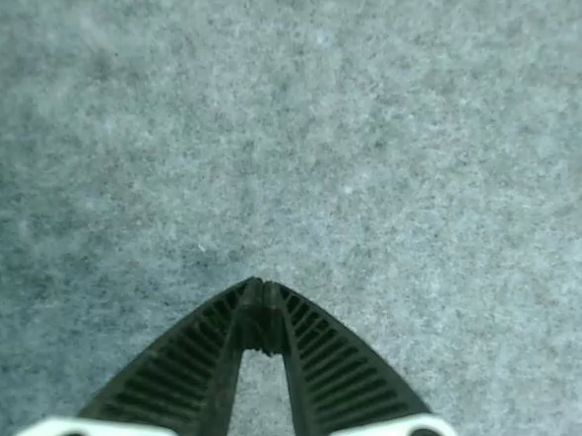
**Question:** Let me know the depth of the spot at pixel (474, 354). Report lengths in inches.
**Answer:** ~5.6 inches

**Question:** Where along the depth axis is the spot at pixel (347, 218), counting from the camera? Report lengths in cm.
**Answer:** ~14.1 centimeters

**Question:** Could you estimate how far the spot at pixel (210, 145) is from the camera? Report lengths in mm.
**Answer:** ~139 millimeters

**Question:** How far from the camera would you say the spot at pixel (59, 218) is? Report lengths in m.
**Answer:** ~0.134 meters

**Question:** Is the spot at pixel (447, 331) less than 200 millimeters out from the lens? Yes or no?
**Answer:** yes

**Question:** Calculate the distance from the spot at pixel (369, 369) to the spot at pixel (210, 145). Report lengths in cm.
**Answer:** ~8.3 centimeters

